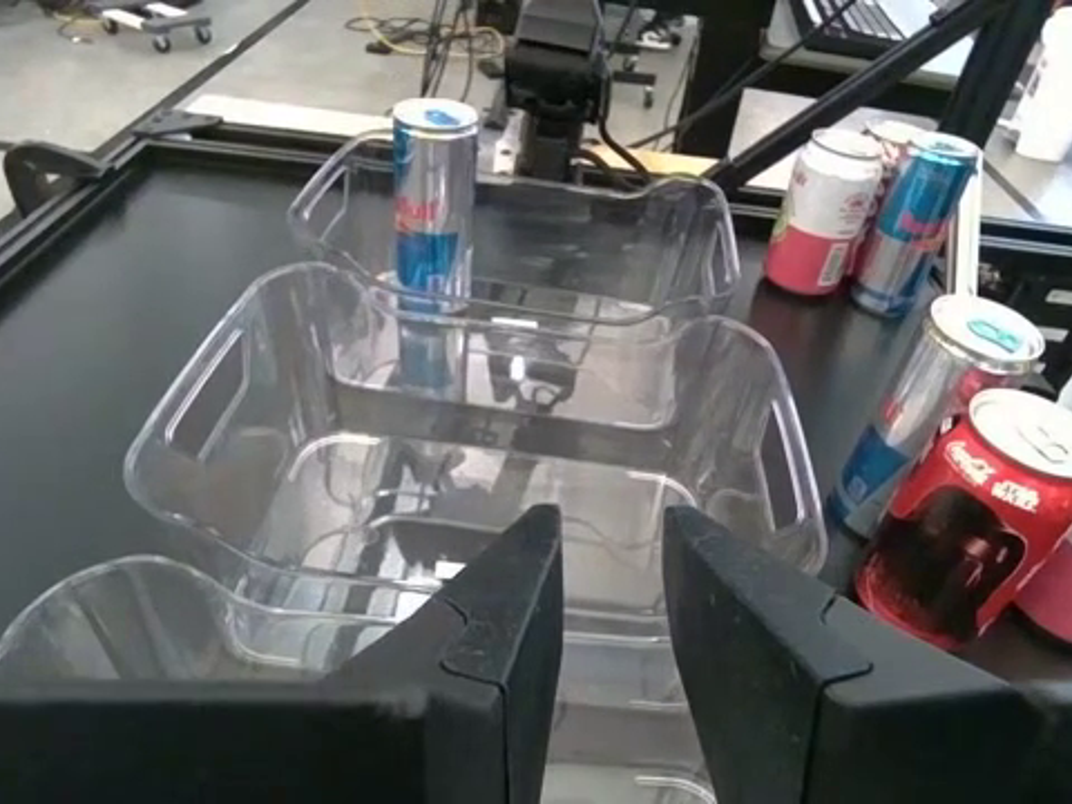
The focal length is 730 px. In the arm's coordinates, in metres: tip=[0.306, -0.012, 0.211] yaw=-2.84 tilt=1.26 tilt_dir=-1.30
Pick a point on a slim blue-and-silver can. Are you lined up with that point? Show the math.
Slim blue-and-silver can: pixel (434, 199)
Spot straight below the gripper: below the image
Gap right in the image ≈ -0.081 m
Gap up in the image ≈ 0.371 m
Image right, in the arm's axes = (cos(yaw), sin(yaw)) = (cos(-2.84), sin(-2.84)) = (-0.955, -0.297)
Image up, in the arm's axes = (-sin(yaw), cos(yaw)) = (0.297, -0.955)
Move = gap right × image right + gap up × image up = -0.081 × (-0.955, -0.297) + 0.371 × (0.297, -0.955) = (0.188, -0.330) m
New position = tip + move = (0.306, -0.012) + (0.188, -0.330) = (0.494, -0.342) m
Distance to move = √(0.188² + (-0.330)²) = 0.380 m
Lined up (within 0.02 m)? 0.380 ≥ 0.02, so no
